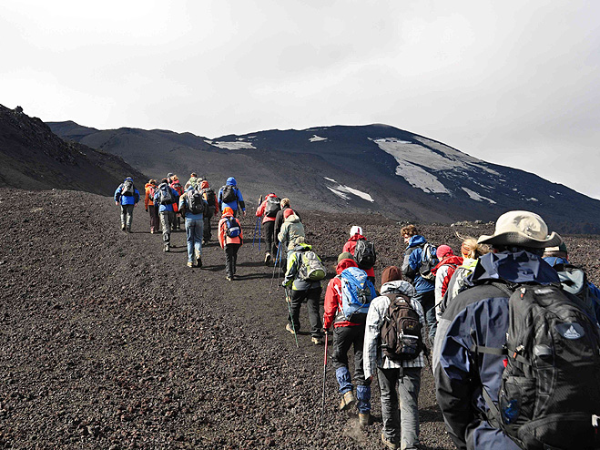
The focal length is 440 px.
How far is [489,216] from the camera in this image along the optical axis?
56224mm

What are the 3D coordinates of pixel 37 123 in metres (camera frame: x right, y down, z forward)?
(-26.03, -10.07, 43.50)

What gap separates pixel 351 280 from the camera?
5.81 m

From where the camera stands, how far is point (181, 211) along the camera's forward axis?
439 inches

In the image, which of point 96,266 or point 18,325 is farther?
point 96,266

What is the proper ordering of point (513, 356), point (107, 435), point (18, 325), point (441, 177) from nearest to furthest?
point (513, 356) < point (107, 435) < point (18, 325) < point (441, 177)

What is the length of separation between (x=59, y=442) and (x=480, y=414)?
4997mm

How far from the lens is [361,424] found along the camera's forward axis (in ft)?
18.4

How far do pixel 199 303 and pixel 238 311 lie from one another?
0.91m

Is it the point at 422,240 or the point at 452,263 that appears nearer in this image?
the point at 452,263

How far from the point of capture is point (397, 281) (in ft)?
16.5

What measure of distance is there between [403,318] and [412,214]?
44491 millimetres

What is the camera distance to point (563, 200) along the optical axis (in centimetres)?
7033

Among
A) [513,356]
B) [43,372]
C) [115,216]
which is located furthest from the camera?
[115,216]

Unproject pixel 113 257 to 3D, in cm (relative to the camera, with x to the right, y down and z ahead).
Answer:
(-532, 92, 1248)

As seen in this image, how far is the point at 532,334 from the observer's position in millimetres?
2149

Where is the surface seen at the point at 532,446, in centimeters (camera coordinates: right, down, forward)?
(114, 109, 215)

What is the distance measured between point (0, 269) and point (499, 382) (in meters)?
12.5

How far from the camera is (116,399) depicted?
6.10m

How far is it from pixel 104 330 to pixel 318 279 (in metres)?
4.28

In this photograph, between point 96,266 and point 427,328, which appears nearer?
point 427,328

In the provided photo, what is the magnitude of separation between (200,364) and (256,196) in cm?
3366

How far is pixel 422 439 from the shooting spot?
5389mm
